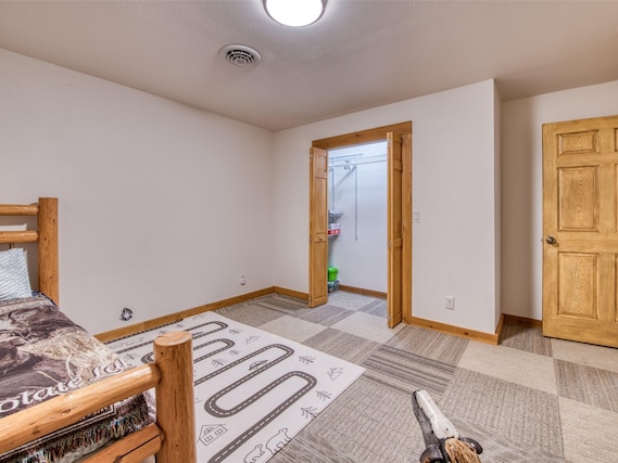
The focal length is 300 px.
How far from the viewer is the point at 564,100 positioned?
9.64 feet

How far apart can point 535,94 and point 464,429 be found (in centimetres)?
324

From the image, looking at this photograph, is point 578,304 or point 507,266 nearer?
point 578,304

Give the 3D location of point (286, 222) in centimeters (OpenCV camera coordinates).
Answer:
(-34, -13, 439)

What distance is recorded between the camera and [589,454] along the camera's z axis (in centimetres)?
147

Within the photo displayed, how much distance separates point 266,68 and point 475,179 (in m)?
2.15

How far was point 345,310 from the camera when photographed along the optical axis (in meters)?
3.77

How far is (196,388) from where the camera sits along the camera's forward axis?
2062 millimetres

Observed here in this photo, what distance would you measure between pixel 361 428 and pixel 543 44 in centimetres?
289

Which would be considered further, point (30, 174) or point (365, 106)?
point (365, 106)

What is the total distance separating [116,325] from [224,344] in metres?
1.07

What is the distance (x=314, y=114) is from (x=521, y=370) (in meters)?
3.29

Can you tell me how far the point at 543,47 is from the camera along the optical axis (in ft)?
7.14

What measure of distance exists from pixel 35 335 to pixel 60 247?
141cm

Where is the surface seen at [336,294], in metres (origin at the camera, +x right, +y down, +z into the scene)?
(0.42, 0.97, 4.58)

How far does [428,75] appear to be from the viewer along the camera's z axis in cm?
264

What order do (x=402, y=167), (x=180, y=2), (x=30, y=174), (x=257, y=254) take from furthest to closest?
(x=257, y=254), (x=402, y=167), (x=30, y=174), (x=180, y=2)

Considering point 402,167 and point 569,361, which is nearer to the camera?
point 569,361

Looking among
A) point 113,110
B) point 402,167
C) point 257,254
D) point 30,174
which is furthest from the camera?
point 257,254

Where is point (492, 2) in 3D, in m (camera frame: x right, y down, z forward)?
(1.07, -1.34, 1.73)

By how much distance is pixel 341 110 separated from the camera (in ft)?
11.6

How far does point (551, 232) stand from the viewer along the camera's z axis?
9.35ft

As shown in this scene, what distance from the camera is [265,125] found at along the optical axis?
13.6ft
